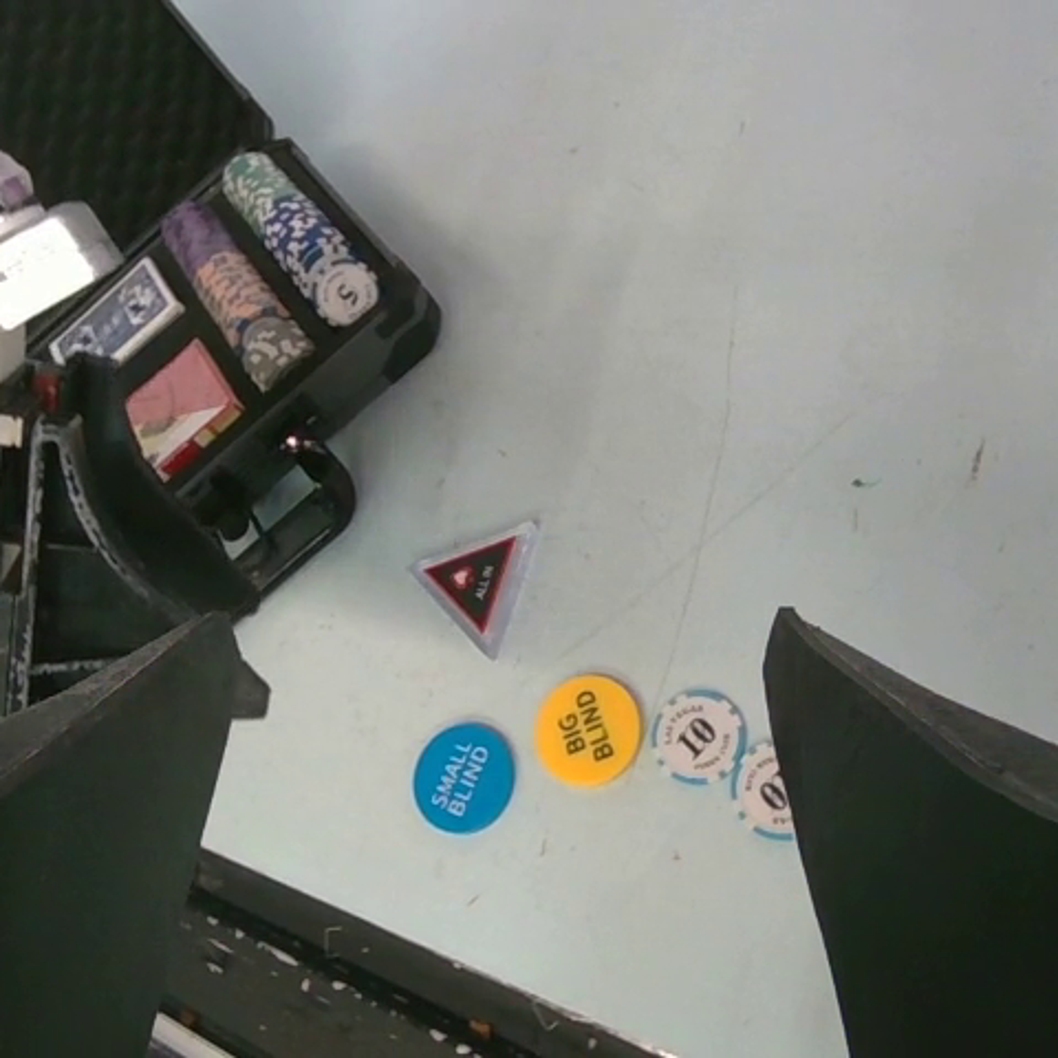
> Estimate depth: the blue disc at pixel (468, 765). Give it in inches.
Approximately 17.4in
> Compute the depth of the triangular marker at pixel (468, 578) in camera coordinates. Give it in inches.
Approximately 19.2in
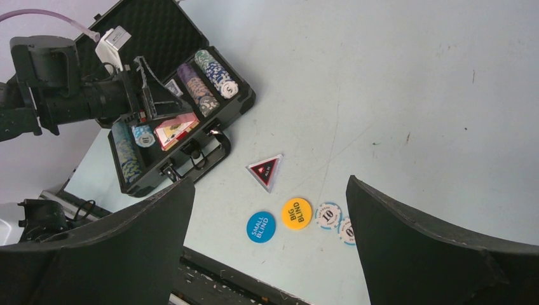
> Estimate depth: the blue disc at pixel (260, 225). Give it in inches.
Approximately 17.5in
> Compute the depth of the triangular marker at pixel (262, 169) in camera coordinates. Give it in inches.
Approximately 19.4in
